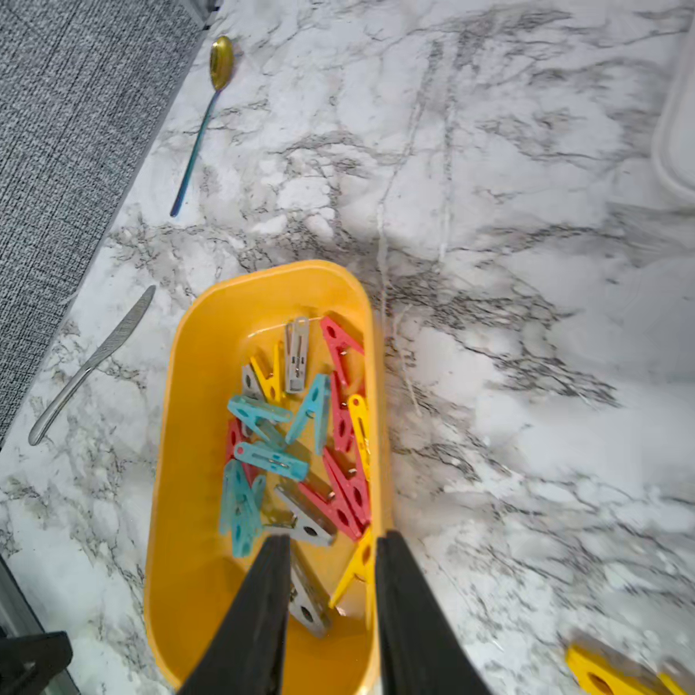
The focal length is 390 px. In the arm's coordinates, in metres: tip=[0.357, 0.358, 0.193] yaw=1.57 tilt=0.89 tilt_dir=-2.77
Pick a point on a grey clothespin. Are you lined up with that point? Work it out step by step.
Grey clothespin: at (297, 329)
Spot straight below the gripper: (450, 516)
Error right in the picture: about -0.108 m
Error up in the picture: about 0.131 m
Picture right, in the arm's axes = (cos(yaw), sin(yaw)) = (cos(1.57), sin(1.57)) = (0.001, 1.000)
Picture up, in the arm's axes = (-sin(yaw), cos(yaw)) = (-1.000, 0.001)
Move = error right * picture right + error up * picture up = -0.108 * (0.001, 1.000) + 0.131 * (-1.000, 0.001) = (-0.131, -0.108) m
Target = tip + move = (0.357, 0.358) + (-0.131, -0.108) = (0.226, 0.250) m
Distance to move = sqrt((-0.131)^2 + (-0.108)^2) = 0.170 m
Lined up (within 0.02 m)? 0.170 >= 0.02, so no
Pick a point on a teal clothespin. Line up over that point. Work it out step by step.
Teal clothespin: at (255, 454)
Spot straight below the gripper: (450, 516)
Error right in the picture: about -0.138 m
Error up in the picture: about 0.038 m
Picture right, in the arm's axes = (cos(yaw), sin(yaw)) = (cos(1.57), sin(1.57)) = (0.001, 1.000)
Picture up, in the arm's axes = (-sin(yaw), cos(yaw)) = (-1.000, 0.001)
Move = error right * picture right + error up * picture up = -0.138 * (0.001, 1.000) + 0.038 * (-1.000, 0.001) = (-0.038, -0.138) m
Target = tip + move = (0.357, 0.358) + (-0.038, -0.138) = (0.319, 0.220) m
Distance to move = sqrt((-0.038)^2 + (-0.138)^2) = 0.143 m
Lined up to begin with (within 0.02 m)? 0.143 >= 0.02, so no
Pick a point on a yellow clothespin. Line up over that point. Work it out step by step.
Yellow clothespin: at (270, 382)
Spot straight below the gripper: (450, 516)
Error right in the picture: about -0.132 m
Error up in the picture: about 0.091 m
Picture right, in the arm's axes = (cos(yaw), sin(yaw)) = (cos(1.57), sin(1.57)) = (0.001, 1.000)
Picture up, in the arm's axes = (-sin(yaw), cos(yaw)) = (-1.000, 0.001)
Move = error right * picture right + error up * picture up = -0.132 * (0.001, 1.000) + 0.091 * (-1.000, 0.001) = (-0.091, -0.132) m
Target = tip + move = (0.357, 0.358) + (-0.091, -0.132) = (0.266, 0.226) m
Distance to move = sqrt((-0.091)^2 + (-0.132)^2) = 0.160 m
Lined up to begin with (within 0.02 m)? 0.160 >= 0.02, so no
